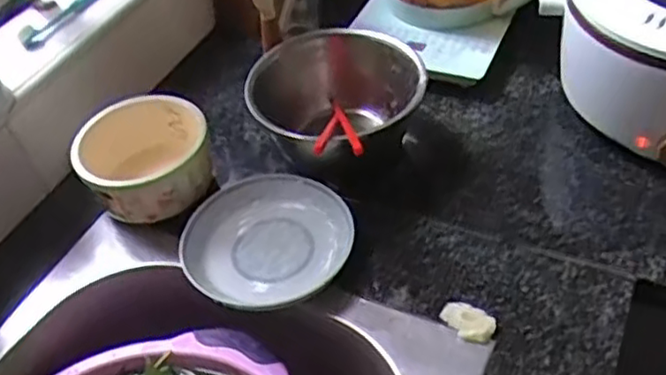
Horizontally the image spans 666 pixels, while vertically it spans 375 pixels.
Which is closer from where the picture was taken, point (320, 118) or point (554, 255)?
point (554, 255)

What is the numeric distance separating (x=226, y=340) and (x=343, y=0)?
0.480 m

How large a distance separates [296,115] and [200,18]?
0.965 ft

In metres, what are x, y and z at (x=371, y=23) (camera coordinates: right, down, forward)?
(0.047, -0.201, 0.846)

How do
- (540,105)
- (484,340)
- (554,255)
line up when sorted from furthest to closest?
(540,105)
(554,255)
(484,340)

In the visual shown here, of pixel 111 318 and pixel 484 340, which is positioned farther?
pixel 111 318

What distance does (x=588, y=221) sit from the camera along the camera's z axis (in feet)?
2.093

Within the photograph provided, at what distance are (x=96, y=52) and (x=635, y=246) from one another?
0.620 meters

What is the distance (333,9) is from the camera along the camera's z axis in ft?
2.956

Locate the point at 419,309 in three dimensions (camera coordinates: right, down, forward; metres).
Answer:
(0.073, 0.103, 0.586)

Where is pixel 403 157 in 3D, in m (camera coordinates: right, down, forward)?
(0.071, -0.030, 0.701)

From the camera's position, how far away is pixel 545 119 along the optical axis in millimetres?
730

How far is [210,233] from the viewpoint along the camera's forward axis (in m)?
0.643

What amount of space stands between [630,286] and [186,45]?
62.5 centimetres

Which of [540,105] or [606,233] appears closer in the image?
[606,233]

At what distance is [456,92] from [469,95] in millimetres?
16

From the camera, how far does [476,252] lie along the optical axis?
2.056ft

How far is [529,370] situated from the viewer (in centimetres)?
53.9

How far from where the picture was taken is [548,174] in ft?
2.249

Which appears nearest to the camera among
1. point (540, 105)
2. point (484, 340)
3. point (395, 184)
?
point (484, 340)

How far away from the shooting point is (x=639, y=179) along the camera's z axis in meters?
0.671

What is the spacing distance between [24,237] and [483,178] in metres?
0.483

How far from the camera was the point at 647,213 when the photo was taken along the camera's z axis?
640 mm
